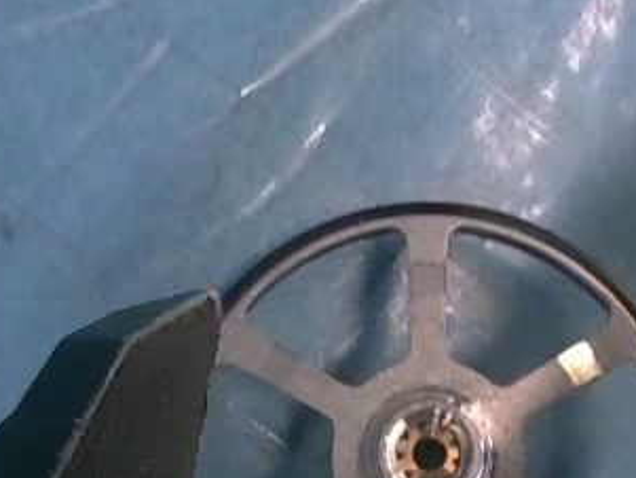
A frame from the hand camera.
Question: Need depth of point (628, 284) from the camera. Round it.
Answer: Its depth is about 0.16 m.

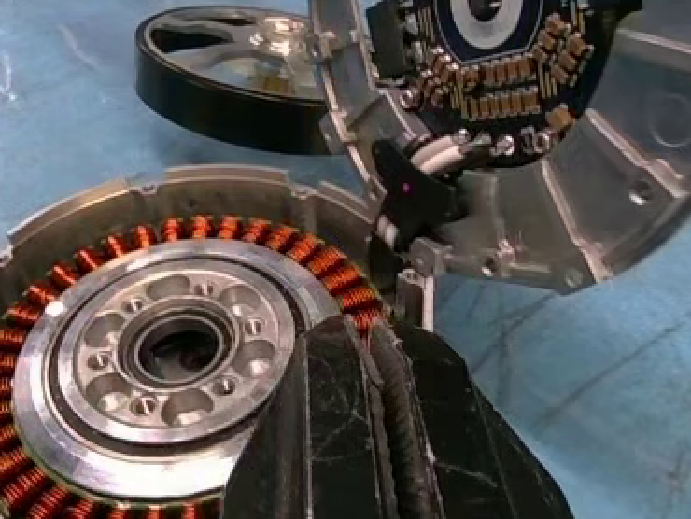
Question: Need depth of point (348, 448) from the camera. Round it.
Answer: Its depth is about 0.07 m.

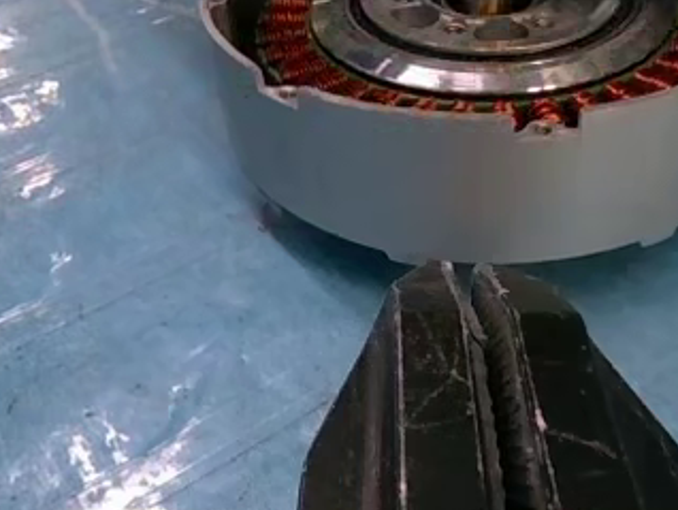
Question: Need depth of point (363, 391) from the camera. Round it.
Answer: Its depth is about 0.08 m.

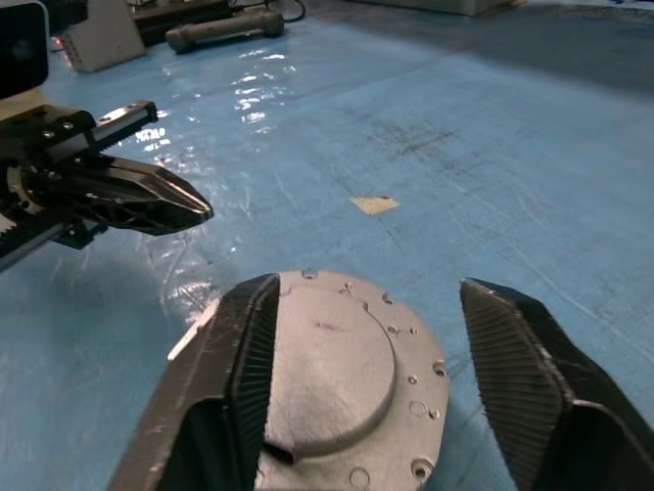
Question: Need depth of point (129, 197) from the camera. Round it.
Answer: Its depth is about 0.17 m.

